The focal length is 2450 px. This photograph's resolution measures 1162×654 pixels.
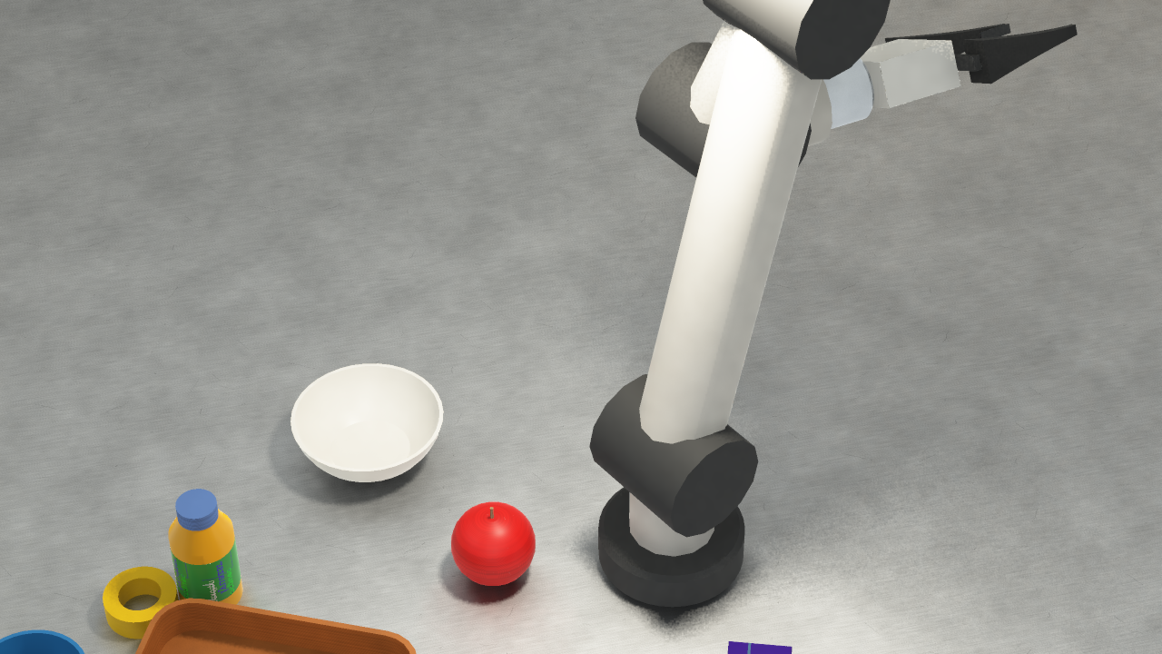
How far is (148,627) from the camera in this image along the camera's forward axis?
178.5cm

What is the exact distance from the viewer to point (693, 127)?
5.566ft

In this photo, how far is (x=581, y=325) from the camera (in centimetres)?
206.7

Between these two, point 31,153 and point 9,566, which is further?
point 31,153

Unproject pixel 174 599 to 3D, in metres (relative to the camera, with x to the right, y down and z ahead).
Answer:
(-0.303, 0.203, 1.825)

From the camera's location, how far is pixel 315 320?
207.5 centimetres

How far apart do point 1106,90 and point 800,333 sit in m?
0.453

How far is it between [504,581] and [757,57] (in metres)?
0.472

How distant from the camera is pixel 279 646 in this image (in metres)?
1.811

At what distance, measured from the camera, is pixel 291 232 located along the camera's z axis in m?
2.159

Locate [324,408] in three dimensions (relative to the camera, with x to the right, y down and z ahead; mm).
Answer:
(-206, 65, 1968)

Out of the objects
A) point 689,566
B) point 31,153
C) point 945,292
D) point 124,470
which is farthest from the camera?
point 31,153

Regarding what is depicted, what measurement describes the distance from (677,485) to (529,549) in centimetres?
14.9

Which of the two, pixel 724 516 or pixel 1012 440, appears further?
pixel 1012 440

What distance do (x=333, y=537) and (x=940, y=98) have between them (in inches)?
29.93

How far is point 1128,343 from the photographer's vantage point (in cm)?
204.6

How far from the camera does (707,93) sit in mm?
1671
